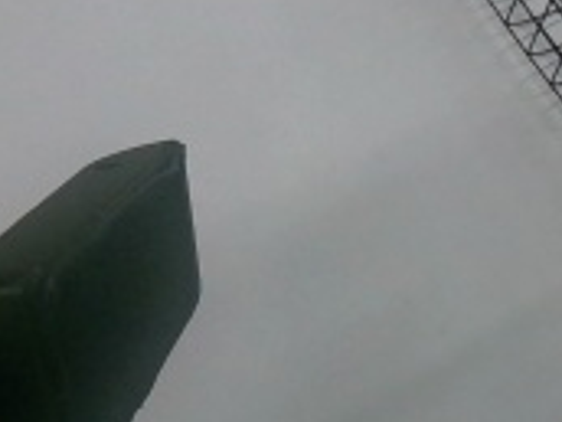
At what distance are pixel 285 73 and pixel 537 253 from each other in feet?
0.321

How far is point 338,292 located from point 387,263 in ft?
0.052

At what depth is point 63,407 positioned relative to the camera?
7.5cm

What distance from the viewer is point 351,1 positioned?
0.238m

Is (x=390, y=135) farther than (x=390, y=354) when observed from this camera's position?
Yes

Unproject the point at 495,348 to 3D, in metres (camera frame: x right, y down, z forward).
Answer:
(0.057, 0.037, 0.182)

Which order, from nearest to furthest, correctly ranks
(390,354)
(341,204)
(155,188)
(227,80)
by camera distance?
(155,188) < (390,354) < (341,204) < (227,80)

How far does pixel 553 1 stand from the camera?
22.0 cm

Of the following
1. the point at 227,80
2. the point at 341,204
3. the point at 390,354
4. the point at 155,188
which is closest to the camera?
the point at 155,188

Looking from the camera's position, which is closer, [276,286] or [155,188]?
[155,188]

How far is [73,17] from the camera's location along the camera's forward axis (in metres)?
0.255

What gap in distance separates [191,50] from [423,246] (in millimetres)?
102

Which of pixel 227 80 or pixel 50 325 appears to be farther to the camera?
pixel 227 80

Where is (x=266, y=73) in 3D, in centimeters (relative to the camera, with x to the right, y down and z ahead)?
(-0.4, -4.4, 23.2)

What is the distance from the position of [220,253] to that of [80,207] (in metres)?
0.122

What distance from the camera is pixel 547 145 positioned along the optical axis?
0.665ft

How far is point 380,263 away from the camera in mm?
198

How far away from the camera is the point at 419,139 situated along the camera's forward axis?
0.695ft

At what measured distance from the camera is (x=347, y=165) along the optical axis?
0.213 metres

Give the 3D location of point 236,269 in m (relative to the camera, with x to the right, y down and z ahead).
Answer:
(-0.011, 0.016, 0.205)

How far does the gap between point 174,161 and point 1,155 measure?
0.153 meters

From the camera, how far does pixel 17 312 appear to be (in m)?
0.072

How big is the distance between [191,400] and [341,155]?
0.080 metres
